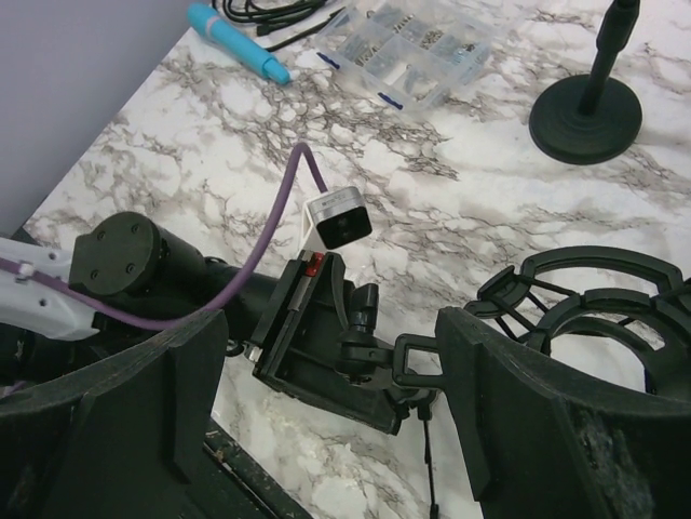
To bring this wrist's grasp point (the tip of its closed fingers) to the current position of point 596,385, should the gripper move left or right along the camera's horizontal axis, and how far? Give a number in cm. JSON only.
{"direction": "right", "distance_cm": 5.2}

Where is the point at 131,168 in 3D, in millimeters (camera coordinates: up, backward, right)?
(142, -637, -329)

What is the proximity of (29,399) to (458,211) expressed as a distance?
1.454 feet

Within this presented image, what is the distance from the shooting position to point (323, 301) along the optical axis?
0.29 metres

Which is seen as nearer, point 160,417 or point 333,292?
point 160,417

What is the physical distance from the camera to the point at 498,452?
0.293 ft

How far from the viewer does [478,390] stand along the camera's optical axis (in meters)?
0.10

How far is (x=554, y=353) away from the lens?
1.302ft

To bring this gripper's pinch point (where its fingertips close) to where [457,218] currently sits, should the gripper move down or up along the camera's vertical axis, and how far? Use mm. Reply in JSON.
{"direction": "up", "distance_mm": 67}

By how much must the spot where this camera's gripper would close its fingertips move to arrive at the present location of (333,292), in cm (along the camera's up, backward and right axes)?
(-0.1, -14.4, -0.4)

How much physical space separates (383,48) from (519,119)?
0.21 metres

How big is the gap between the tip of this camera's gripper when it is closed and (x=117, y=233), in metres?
0.19

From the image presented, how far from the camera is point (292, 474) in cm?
42.5

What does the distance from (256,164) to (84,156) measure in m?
0.32

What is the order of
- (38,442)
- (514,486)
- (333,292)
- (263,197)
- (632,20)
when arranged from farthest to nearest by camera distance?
1. (263,197)
2. (632,20)
3. (333,292)
4. (514,486)
5. (38,442)

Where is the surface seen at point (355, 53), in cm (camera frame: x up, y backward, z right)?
(28.9, -58.7, 1.0)

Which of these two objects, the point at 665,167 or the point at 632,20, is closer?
the point at 632,20

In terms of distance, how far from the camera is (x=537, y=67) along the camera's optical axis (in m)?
0.51

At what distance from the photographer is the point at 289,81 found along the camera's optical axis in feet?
1.99

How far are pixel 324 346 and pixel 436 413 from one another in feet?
0.60

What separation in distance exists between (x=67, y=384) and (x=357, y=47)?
60.5 centimetres

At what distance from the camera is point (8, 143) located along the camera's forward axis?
0.62m

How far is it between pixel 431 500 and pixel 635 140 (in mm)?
418

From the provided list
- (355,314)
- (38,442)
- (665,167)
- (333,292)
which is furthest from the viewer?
(665,167)

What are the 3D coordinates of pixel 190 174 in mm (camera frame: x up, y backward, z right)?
(123, -599, -224)

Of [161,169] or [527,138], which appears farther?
[161,169]

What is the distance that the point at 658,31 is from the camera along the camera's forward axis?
0.48 meters
